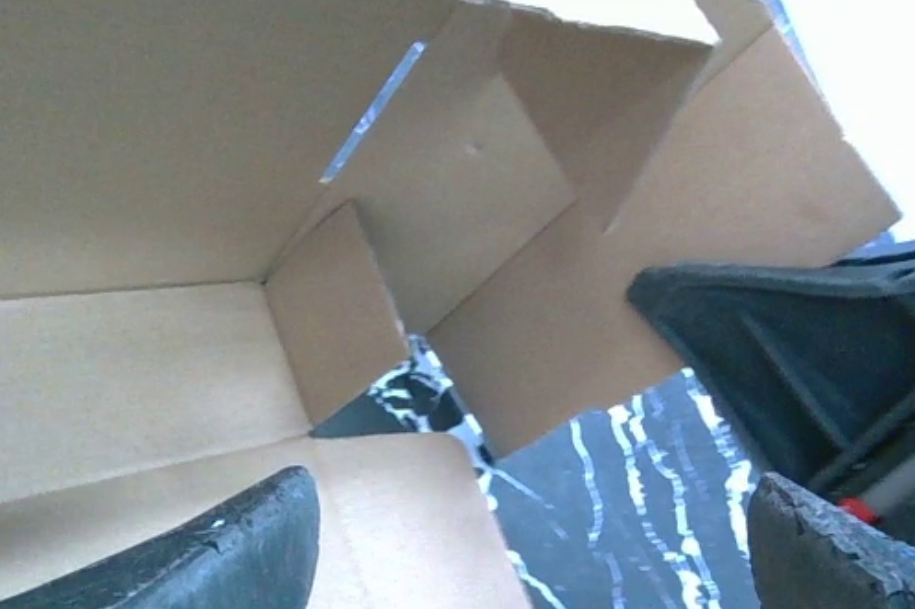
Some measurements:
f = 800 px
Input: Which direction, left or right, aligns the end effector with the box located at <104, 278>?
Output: Left, judging by the image.
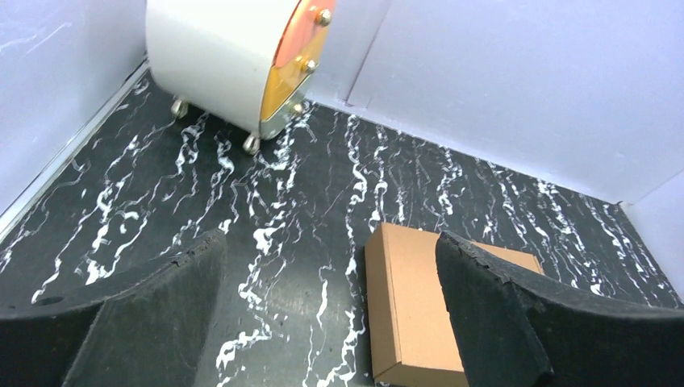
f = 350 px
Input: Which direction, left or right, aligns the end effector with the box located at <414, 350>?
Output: Right, judging by the image.
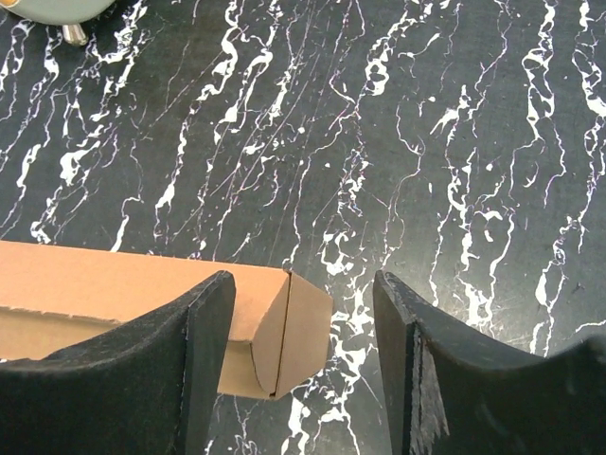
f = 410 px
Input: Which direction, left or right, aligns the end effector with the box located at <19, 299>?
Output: Left, judging by the image.
